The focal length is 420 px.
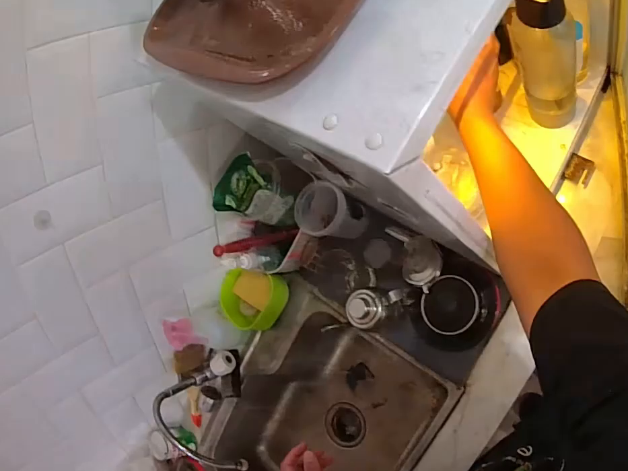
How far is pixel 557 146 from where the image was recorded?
1.817 ft

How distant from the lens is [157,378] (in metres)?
0.845

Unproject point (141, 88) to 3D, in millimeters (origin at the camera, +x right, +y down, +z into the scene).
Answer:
(-268, -213, 556)

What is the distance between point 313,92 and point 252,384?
772 mm

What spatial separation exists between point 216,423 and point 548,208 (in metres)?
0.854

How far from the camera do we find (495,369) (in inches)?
22.78

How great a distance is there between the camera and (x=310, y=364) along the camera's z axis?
2.961 ft

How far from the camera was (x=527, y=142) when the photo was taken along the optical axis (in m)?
0.587

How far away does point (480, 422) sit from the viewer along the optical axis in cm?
57.5

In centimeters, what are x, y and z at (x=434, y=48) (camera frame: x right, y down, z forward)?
(6.6, -10.9, 21.6)

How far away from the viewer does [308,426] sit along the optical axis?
0.952 metres

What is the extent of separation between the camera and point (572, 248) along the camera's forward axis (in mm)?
321

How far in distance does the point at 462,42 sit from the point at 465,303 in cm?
47.6

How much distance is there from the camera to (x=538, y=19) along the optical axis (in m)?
0.373

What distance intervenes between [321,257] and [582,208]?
46.6cm

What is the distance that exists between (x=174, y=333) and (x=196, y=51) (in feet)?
1.730

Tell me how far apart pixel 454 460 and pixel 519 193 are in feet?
1.536

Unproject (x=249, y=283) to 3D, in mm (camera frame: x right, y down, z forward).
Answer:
(-139, 99, 871)
